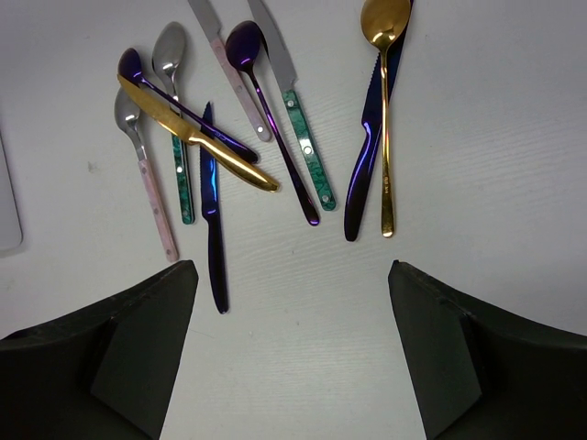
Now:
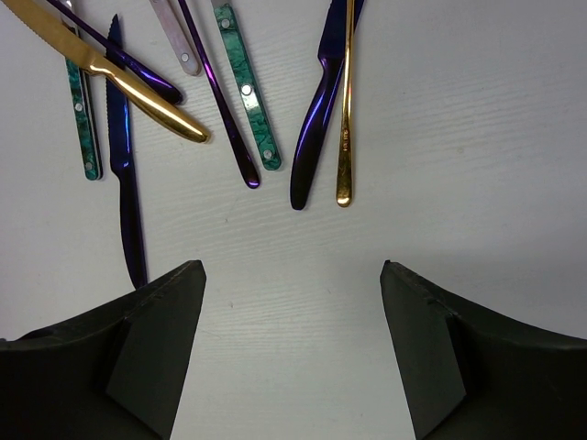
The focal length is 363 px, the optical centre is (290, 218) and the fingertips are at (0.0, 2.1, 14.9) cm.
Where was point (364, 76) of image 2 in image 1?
[399, 136]
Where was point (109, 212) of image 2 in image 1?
[199, 249]
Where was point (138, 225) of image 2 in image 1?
[222, 259]
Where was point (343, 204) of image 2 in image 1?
[387, 236]
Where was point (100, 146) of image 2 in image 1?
[194, 197]
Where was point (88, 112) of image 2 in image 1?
[186, 172]
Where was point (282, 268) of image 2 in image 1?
[339, 290]
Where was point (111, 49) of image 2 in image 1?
[204, 125]
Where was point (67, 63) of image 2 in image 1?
[173, 138]
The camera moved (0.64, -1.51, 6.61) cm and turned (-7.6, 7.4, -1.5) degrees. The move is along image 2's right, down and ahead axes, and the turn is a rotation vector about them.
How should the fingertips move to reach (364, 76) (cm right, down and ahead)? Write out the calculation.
Same point in image 1: (399, 136)
Lens distortion: small, but the shift is too small to rely on once the turn is undone
Estimated depth ≈ 23.1 cm
Right of the camera = (x - centre x) · depth / focal length = (364 - 290) · 23.1 / 363 = 4.7 cm
Down from the camera = (y - centre y) · depth / focal length = (76 - 218) · 23.1 / 363 = -9.0 cm
Offset = (right, down, depth) - fingertips = (4.7, -9.0, 23.1) - (0.0, 2.1, 14.9) = (4.7, -11.1, 8.2) cm
Is that point where the fingertips would close? no
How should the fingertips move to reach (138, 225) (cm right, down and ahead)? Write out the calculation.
Same point in image 1: (222, 259)
Lens distortion: small
Without the rotation = (222, 259) rotated by (7.6, -7.4, 1.5) degrees = (172, 209)
Shift in x = 172 - 138 = 34 px
Pixels from centre = 172 - 290 = -118 px
Depth = (focal length · move right - pixels from centre · move ahead) / shift = (363 · 0.64 - (-118) · 6.61) / 34 = (232.32 - (-779.98)) / 34 = 1012.3 / 34 = 29.8 cm
Right of the camera = (x - centre x) · depth / focal length = (138 - 290) · 29.8 / 363 = -12.5 cm
Down from the camera = (y - centre y) · depth / focal length = (225 - 218) · 29.8 / 363 = 0.6 cm
Offset = (right, down, depth) - fingertips = (-12.5, 0.6, 29.8) - (0.0, 2.1, 14.9) = (-12.5, -1.5, 14.9) cm
Is that point where the fingertips would close? no
